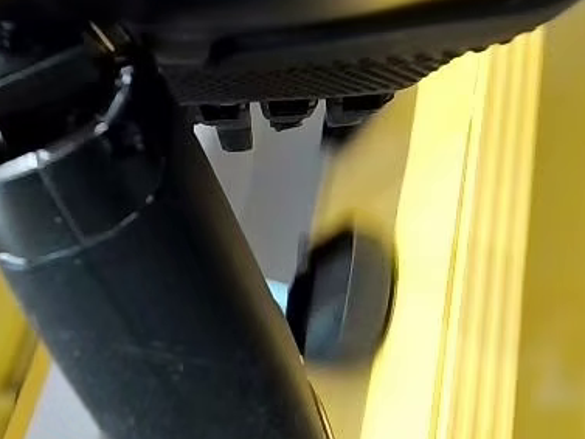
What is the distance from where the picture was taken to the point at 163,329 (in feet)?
0.21

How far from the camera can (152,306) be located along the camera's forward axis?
0.06 metres

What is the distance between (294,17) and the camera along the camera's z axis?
2.07 inches

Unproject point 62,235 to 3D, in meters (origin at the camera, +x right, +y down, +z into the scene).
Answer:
(-0.029, 0.002, 0.055)

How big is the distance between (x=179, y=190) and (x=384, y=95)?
0.167 feet

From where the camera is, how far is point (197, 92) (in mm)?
71

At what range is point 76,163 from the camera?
2.10 inches

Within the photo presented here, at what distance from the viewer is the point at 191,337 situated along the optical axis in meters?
0.07

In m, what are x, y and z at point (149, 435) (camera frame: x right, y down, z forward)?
(-0.023, 0.035, 0.073)

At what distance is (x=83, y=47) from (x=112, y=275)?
0.03 m

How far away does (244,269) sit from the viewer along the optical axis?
0.07m

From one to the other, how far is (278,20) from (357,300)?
37.0cm

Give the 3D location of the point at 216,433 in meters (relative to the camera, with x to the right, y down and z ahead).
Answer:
(-0.013, 0.035, 0.076)

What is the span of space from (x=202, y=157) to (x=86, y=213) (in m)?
0.02

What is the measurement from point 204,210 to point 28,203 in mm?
23

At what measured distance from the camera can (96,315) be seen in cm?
6.0

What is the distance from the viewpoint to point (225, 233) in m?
0.07
